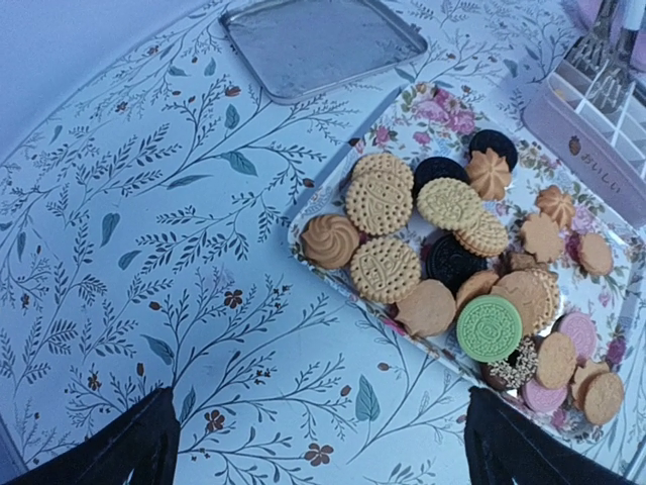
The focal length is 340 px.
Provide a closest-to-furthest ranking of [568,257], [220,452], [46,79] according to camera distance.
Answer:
[220,452] → [568,257] → [46,79]

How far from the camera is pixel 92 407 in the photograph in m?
0.209

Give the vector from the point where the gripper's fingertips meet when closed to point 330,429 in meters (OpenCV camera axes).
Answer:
(0.007, 0.078, 0.115)

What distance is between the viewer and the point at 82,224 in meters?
0.263

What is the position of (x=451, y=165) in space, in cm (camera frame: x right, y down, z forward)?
(10.7, -5.9, 26.1)

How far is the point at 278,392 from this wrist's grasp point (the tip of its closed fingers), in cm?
13.9

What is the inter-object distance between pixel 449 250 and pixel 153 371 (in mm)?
234

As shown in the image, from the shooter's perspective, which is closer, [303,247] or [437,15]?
[303,247]

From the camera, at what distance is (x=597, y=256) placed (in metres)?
0.230

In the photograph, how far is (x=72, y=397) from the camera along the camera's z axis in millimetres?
211

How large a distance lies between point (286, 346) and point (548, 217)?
0.233 metres

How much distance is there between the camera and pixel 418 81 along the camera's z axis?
0.316 metres

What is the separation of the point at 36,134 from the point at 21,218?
0.115 metres

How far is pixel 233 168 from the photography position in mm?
280

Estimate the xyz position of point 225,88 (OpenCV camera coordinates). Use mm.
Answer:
(-94, -149, 313)

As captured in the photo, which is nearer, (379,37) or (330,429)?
(330,429)

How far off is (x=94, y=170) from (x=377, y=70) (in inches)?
11.60

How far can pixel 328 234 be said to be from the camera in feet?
0.781

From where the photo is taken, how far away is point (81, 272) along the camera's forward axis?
0.813 ft

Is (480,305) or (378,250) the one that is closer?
(480,305)

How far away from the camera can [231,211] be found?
0.266 m

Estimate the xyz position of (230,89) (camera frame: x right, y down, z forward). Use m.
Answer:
(-0.088, -0.147, 0.312)

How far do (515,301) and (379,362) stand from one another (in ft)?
0.332

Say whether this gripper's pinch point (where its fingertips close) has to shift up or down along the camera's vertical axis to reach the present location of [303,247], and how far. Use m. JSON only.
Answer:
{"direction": "up", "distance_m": 0.045}

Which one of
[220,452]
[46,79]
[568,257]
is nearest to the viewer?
[220,452]

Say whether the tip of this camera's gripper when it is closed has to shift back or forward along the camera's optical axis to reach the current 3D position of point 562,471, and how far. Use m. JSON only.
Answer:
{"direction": "back", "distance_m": 0.047}

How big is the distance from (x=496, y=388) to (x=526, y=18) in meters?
0.498
